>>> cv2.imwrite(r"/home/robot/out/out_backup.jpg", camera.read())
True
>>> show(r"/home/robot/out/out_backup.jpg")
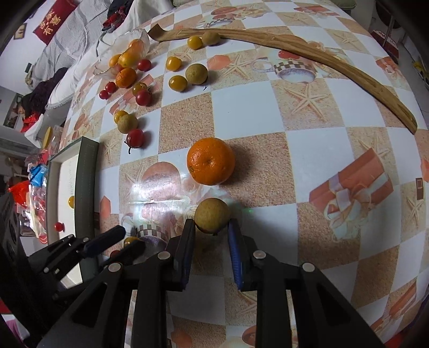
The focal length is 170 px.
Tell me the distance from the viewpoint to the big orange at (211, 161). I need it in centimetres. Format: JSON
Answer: {"result_cm": 12.0}
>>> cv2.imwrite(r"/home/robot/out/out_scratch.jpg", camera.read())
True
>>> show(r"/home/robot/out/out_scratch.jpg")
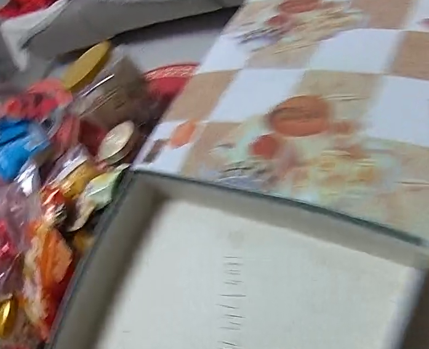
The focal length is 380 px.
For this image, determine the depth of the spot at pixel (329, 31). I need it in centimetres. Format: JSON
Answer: {"result_cm": 32.0}
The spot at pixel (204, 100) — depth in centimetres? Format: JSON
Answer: {"result_cm": 34.4}
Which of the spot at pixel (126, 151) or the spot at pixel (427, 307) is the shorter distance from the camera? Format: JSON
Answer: {"result": "spot at pixel (427, 307)"}
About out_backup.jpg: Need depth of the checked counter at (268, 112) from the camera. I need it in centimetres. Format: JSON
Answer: {"result_cm": 14.0}
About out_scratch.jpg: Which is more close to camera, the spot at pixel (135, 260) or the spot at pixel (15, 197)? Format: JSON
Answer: {"result": "spot at pixel (135, 260)"}
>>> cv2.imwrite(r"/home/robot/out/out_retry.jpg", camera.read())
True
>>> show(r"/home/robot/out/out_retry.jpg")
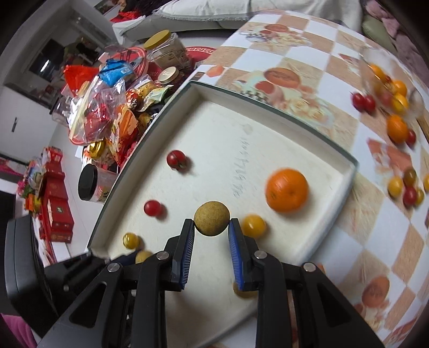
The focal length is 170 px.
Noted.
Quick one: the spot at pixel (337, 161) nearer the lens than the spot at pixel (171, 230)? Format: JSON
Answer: {"result": true}
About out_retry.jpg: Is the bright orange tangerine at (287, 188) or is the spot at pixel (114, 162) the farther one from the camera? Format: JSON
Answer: {"result": "spot at pixel (114, 162)"}
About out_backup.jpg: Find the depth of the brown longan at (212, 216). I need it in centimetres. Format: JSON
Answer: {"result_cm": 11.1}
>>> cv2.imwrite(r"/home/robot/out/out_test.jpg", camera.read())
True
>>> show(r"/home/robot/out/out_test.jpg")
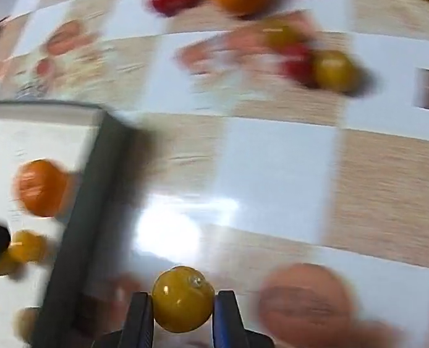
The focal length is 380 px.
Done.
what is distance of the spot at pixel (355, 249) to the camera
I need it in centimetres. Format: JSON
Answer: {"result_cm": 17.3}
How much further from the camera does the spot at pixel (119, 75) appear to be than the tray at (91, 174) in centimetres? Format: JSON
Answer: {"result_cm": 5.3}
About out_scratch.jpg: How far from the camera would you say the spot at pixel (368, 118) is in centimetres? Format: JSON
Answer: {"result_cm": 24.0}
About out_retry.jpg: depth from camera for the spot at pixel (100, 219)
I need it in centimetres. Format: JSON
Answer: {"result_cm": 19.2}
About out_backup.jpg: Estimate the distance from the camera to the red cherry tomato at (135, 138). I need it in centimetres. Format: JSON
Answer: {"result_cm": 17.0}
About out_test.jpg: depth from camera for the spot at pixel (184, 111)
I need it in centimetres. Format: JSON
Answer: {"result_cm": 23.7}
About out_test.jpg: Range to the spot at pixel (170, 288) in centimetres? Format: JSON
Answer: {"result_cm": 11.6}
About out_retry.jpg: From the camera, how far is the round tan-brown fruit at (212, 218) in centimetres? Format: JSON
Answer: {"result_cm": 11.3}
